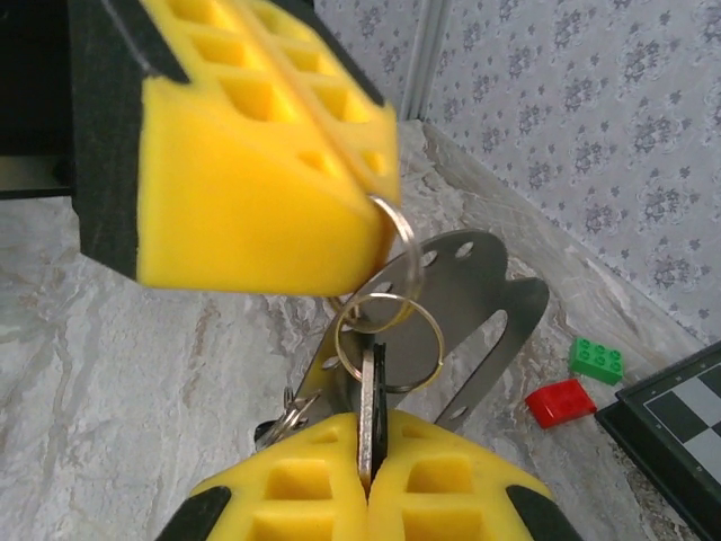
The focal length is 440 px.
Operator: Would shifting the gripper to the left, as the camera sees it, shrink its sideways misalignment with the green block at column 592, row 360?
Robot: No
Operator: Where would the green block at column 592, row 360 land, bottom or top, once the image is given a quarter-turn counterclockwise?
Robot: Top
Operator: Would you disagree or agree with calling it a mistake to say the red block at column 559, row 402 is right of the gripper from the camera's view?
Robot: Disagree
